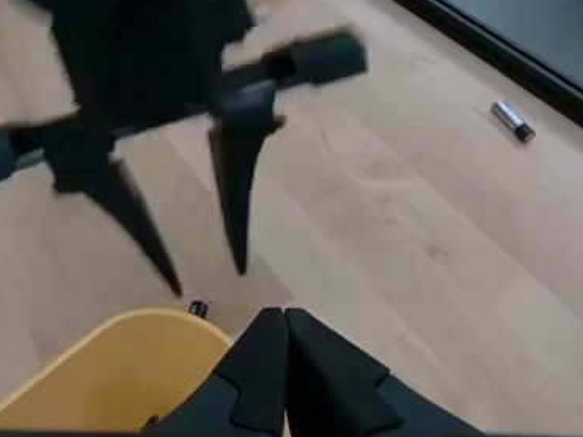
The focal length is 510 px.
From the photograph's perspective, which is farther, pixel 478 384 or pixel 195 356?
pixel 478 384

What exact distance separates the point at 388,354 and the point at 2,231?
246mm

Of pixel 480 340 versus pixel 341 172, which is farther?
pixel 341 172

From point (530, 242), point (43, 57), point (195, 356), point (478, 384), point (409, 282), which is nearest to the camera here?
point (195, 356)

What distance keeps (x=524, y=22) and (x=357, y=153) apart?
2.263 m

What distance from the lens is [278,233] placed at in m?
0.331

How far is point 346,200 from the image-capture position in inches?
14.09

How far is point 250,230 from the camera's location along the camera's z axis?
0.330 meters

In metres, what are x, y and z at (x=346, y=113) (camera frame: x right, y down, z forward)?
(0.043, -0.084, 0.419)

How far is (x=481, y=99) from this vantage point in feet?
1.485

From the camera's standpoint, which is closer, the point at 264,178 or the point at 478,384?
the point at 478,384

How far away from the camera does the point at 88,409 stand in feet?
0.673

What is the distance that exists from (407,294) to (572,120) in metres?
0.244

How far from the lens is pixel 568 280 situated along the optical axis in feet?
1.106

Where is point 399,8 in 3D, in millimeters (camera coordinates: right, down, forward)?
(109, -214, 541)

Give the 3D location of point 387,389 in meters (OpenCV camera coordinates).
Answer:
(0.013, 0.023, 0.070)

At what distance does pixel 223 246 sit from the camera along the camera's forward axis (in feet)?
1.046

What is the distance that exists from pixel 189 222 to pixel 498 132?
0.261m

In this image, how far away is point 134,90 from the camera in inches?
6.15

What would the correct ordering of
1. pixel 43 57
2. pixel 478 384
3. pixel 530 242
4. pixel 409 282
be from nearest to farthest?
pixel 478 384 → pixel 409 282 → pixel 530 242 → pixel 43 57

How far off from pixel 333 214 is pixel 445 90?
0.183 m

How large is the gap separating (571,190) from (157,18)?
0.345 meters

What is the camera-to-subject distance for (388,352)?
0.287 m
